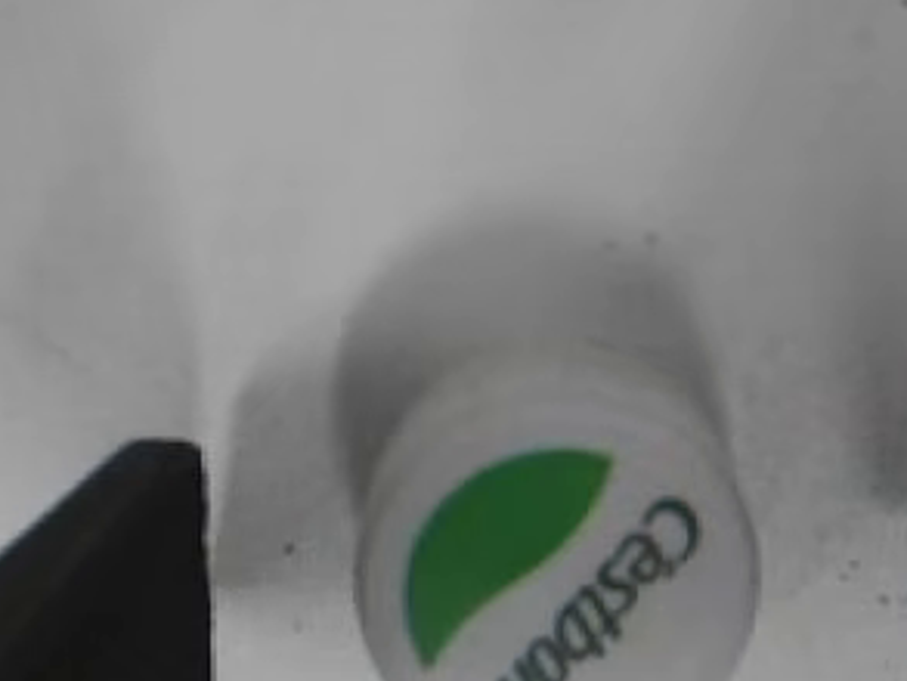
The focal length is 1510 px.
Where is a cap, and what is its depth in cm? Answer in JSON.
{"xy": [561, 583], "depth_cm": 11.2}
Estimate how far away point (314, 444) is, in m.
0.120
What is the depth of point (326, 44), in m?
0.112
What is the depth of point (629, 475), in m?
0.110
